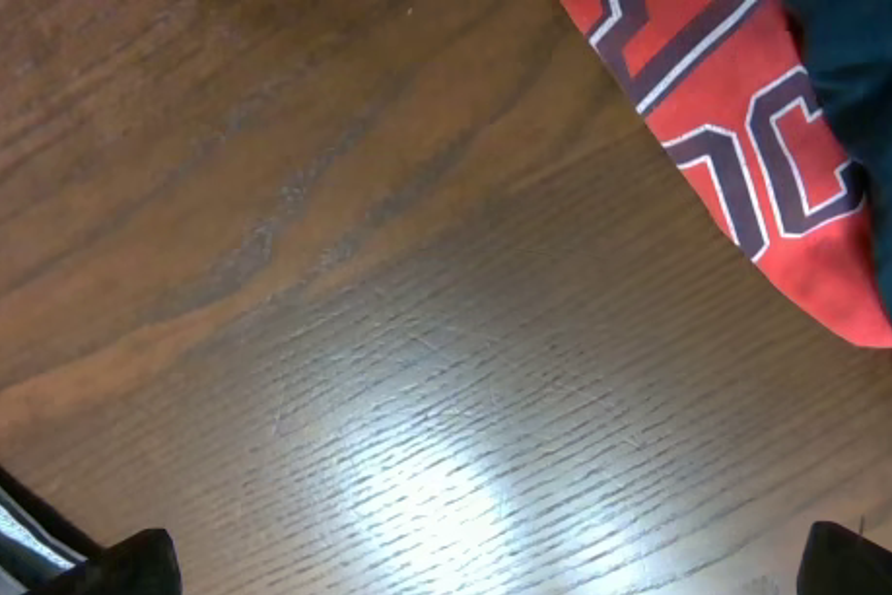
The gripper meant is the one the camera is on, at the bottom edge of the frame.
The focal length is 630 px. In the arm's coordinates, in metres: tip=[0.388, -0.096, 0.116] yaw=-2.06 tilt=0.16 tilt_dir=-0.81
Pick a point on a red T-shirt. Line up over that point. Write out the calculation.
Red T-shirt: pixel (698, 55)
Spot straight below the gripper: (467, 347)
Offset right in the image ~ 0.066 m
Offset up in the image ~ 0.091 m
Image right, in the arm's axes = (cos(yaw), sin(yaw)) = (cos(-2.06), sin(-2.06)) = (-0.470, -0.883)
Image up, in the arm's axes = (-sin(yaw), cos(yaw)) = (0.883, -0.470)
Move = offset right * image right + offset up * image up = 0.066 * (-0.470, -0.883) + 0.091 * (0.883, -0.470) = (0.049, -0.101) m
New position = tip + move = (0.388, -0.096) + (0.049, -0.101) = (0.437, -0.197) m
Distance to move = sqrt(0.049**2 + (-0.101)**2) = 0.112 m
Already lined up (within 0.02 m)? 0.112 >= 0.02, so no
